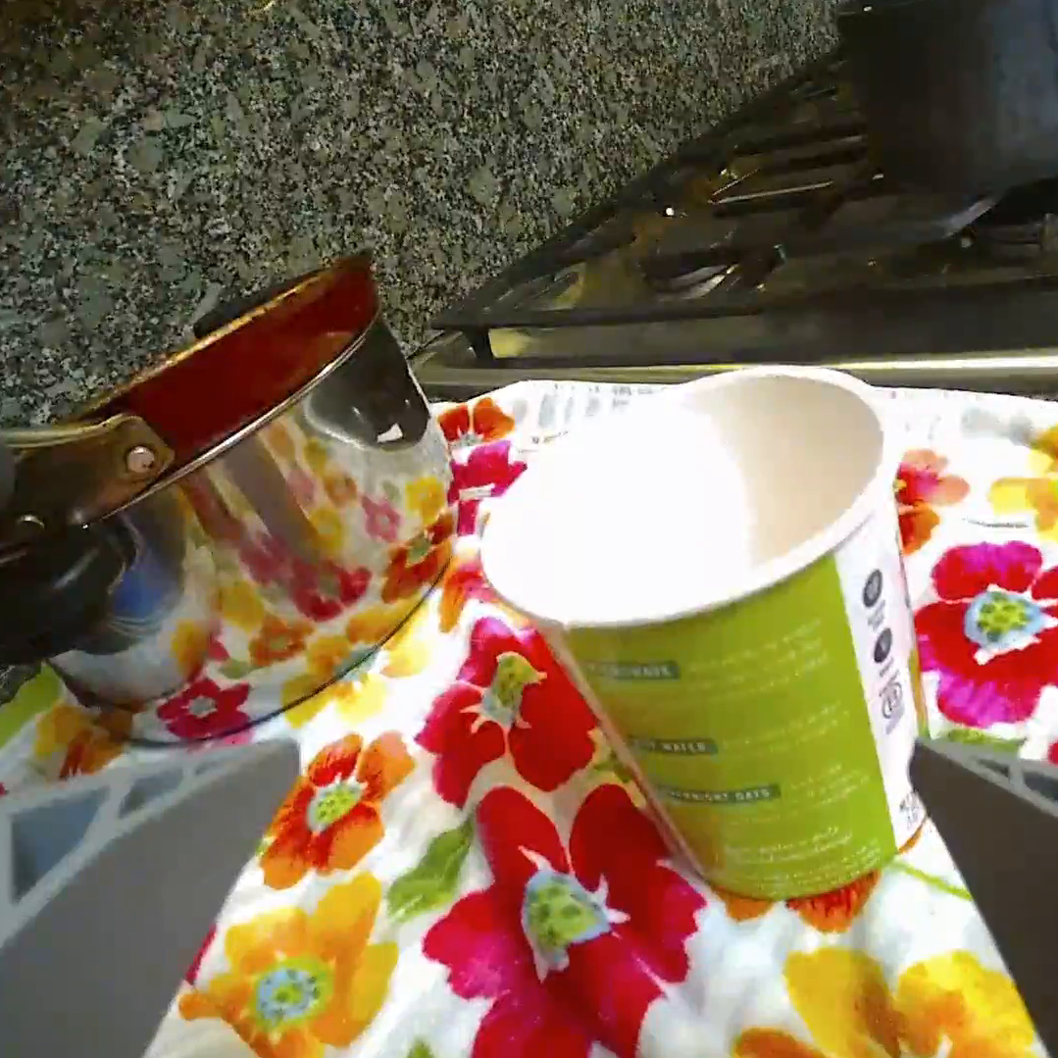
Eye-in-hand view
> Tell me the actual length of the white paper cup.
11.4 cm.
> To grasp the white paper cup, what opening width is needed?
6.7 cm.
